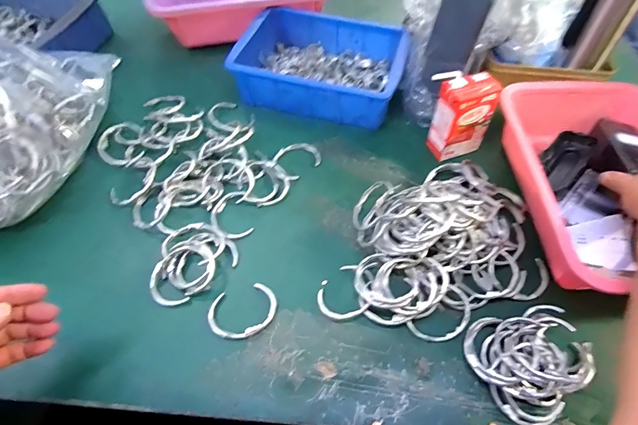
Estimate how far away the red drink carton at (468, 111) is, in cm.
47.9
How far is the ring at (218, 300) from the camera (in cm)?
37.7
